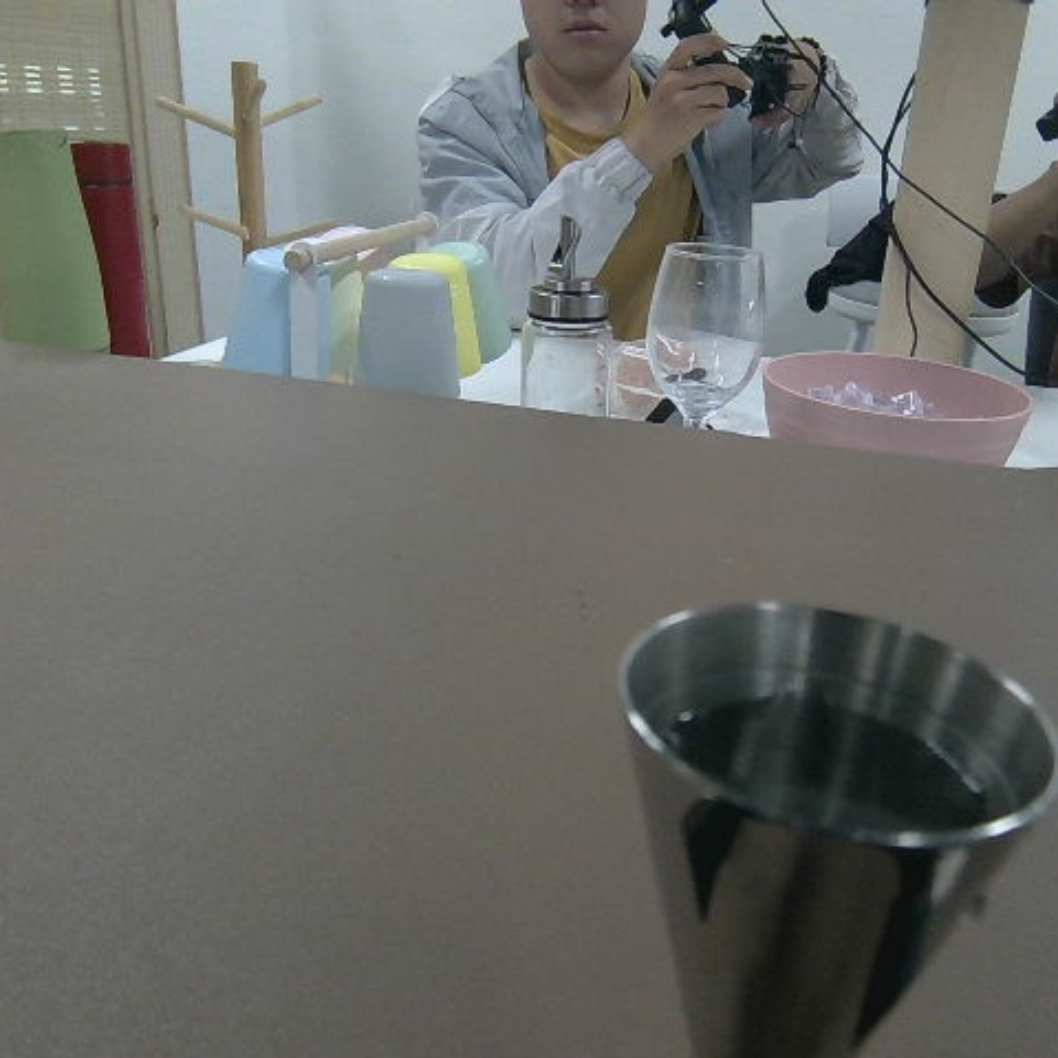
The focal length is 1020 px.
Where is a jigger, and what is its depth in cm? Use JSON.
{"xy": [843, 772], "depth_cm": 12.8}
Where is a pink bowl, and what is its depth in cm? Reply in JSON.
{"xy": [995, 428], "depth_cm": 68.2}
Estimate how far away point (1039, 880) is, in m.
0.26
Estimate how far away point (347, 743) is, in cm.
29.4
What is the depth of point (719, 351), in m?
0.64
